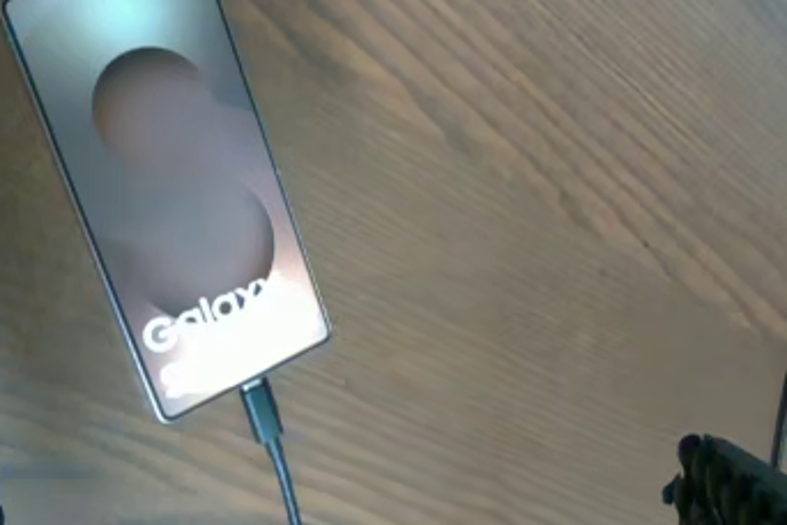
Left or right: where is the phone @ (123, 37) relative to the jaws? Answer: left
What's the depth of the phone @ (123, 37) in this frame, in inches? Number only. Answer: 10.5
In the wrist cam, what up/down offset separates the end effector's pointing axis from the phone @ (123, 37), in inches? Answer: 0.4 up
